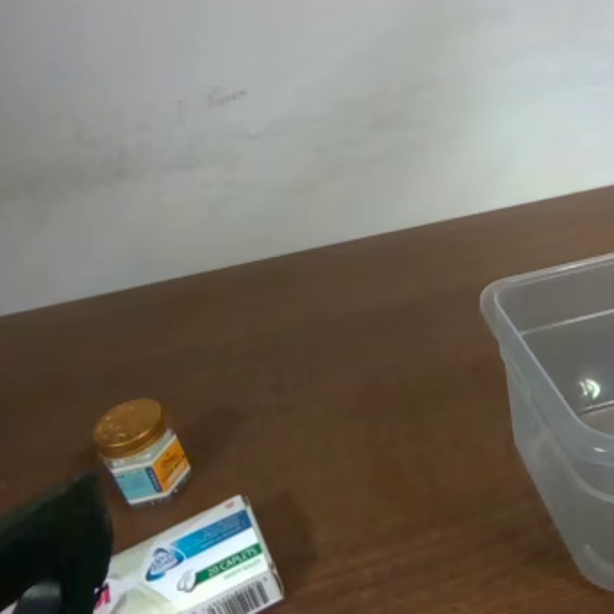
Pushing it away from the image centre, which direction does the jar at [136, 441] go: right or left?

Left.

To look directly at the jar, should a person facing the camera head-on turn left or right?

Right.

